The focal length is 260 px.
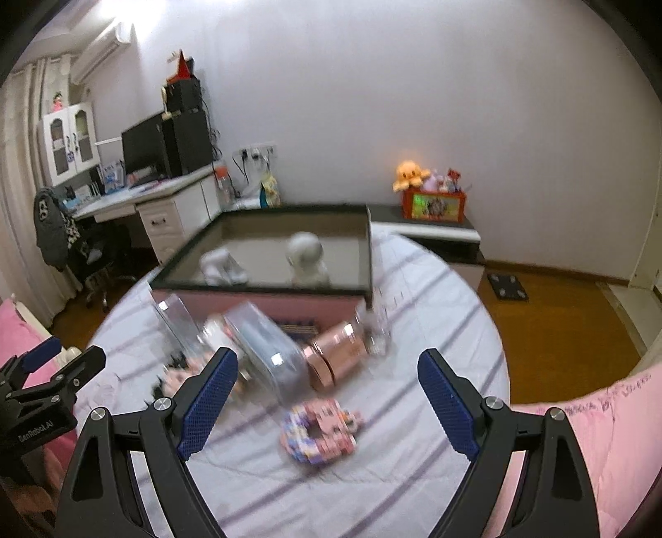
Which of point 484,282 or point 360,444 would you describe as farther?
point 484,282

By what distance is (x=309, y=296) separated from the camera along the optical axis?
0.818 feet

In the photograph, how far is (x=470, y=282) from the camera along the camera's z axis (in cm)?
120.2

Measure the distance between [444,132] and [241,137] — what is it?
1.186m

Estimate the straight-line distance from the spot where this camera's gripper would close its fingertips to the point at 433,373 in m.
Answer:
0.056

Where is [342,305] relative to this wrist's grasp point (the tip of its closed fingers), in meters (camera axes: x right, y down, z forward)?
(0.015, -0.016, 0.120)

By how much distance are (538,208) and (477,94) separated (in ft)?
2.747

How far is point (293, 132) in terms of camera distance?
1.268m

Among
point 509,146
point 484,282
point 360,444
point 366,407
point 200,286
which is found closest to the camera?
point 360,444

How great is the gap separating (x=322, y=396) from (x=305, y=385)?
22 millimetres

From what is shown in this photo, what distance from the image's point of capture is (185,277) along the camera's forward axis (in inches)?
13.86

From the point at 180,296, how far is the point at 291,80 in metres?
1.395

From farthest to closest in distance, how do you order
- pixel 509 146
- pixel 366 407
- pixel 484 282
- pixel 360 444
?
pixel 484 282 > pixel 509 146 > pixel 366 407 > pixel 360 444

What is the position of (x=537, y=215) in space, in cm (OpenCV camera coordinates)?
(142.3, -46.2, 123.2)

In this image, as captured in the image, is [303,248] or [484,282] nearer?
[303,248]

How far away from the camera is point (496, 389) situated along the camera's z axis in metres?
0.191

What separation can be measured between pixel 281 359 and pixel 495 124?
1.613 meters

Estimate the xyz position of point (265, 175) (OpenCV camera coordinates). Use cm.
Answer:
(-35.6, -63.6, 137.2)

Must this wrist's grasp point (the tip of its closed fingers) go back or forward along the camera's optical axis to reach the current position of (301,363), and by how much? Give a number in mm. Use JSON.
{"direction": "forward", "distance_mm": 56}

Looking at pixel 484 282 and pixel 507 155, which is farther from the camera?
pixel 484 282

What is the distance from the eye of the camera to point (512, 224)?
52.22 inches

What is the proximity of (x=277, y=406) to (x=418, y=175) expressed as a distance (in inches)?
49.18

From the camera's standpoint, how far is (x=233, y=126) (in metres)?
1.272

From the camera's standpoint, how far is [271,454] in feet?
0.550

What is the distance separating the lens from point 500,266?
4.906 ft

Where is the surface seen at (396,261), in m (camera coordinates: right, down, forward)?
(0.105, -0.034, 0.373)

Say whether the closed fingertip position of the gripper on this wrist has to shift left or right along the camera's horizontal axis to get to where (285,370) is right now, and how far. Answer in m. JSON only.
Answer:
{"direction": "left", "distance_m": 0.031}
